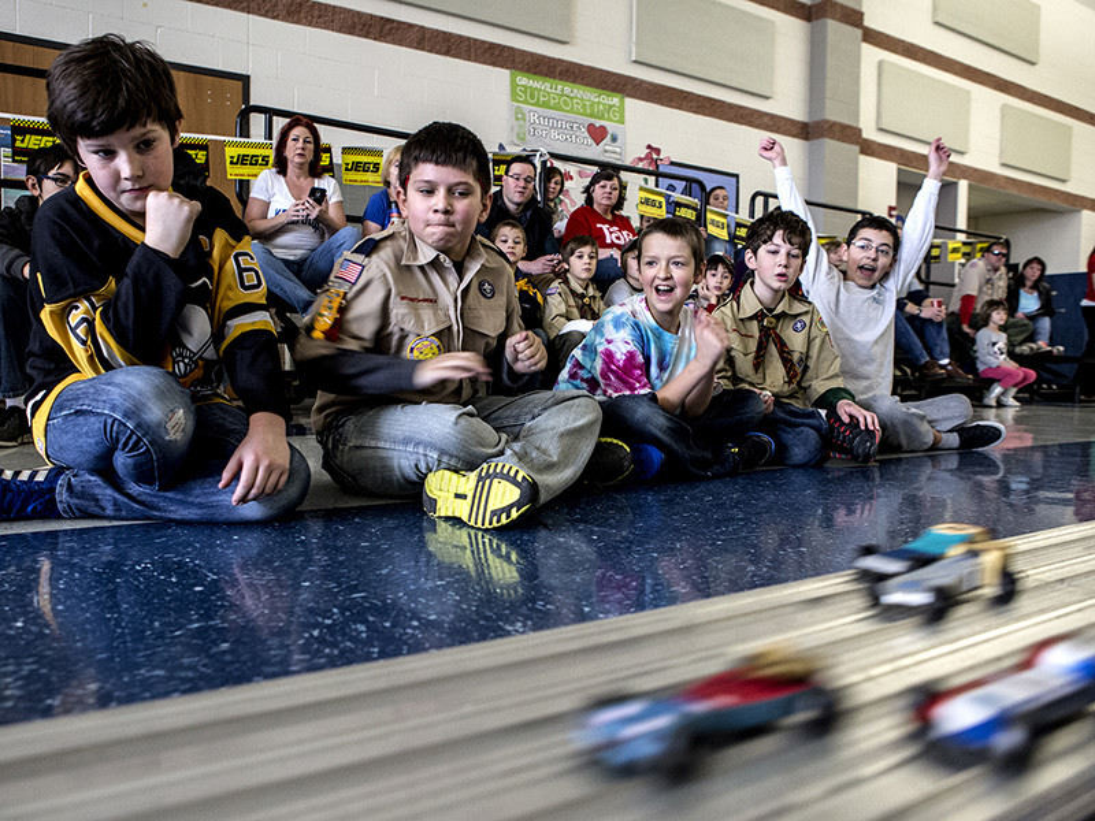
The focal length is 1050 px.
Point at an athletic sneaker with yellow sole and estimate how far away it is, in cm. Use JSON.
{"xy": [479, 494], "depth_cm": 195.7}
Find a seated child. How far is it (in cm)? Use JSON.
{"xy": [438, 356], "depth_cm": 203.1}
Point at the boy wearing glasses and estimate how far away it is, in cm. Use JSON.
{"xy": [876, 309], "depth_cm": 344.8}
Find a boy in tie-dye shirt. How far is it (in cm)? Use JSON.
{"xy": [668, 368], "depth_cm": 266.8}
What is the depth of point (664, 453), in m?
2.532
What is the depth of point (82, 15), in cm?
479.1
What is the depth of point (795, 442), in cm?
286.7
